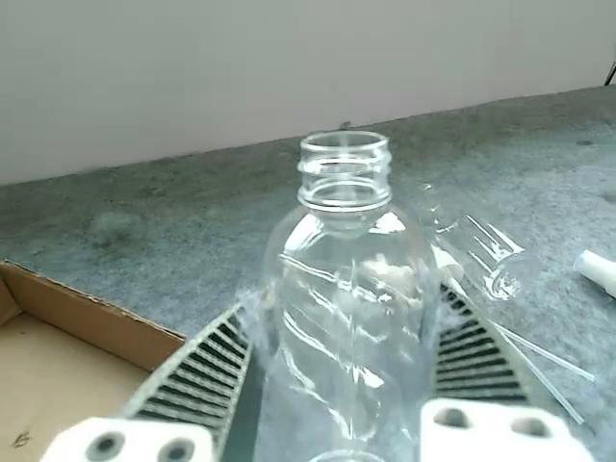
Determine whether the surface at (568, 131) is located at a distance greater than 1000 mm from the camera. no
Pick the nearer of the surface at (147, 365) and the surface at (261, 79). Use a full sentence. In this photo, of the surface at (147, 365) and the surface at (261, 79), the one closer to the camera is the surface at (147, 365).
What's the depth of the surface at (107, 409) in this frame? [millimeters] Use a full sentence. The z-distance from the camera to the surface at (107, 409) is 226 mm.
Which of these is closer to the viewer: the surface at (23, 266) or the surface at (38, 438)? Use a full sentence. Between the surface at (23, 266) and the surface at (38, 438), the one more in the foreground is the surface at (38, 438).
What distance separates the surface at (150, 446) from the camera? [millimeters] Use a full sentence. Measured from the camera, the surface at (150, 446) is 72 mm away.
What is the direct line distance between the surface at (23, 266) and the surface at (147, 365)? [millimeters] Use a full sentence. The surface at (23, 266) and the surface at (147, 365) sit about 153 mm from each other.
